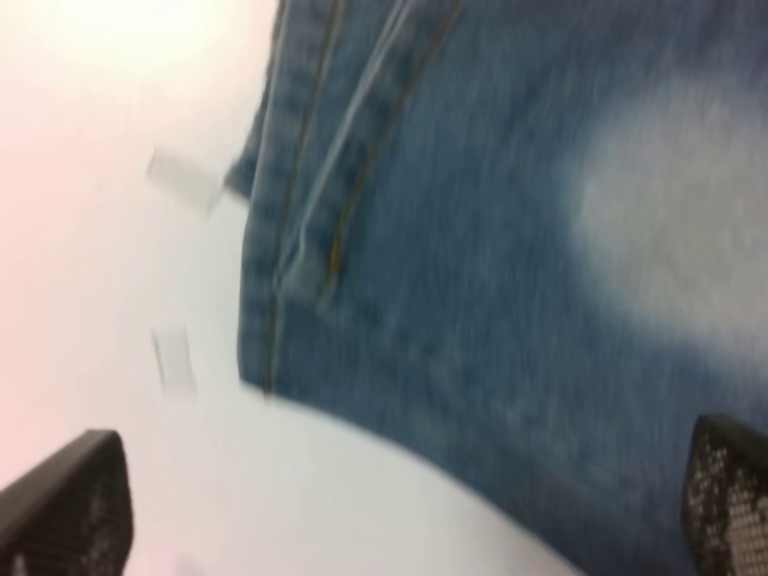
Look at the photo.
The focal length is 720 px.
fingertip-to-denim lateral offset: right by 4.3 cm
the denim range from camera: 27.7 cm
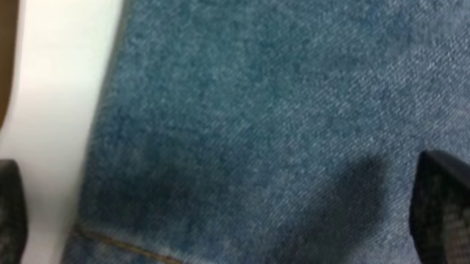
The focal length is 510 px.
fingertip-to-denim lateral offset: right by 1.8 cm
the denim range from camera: 12.2 cm
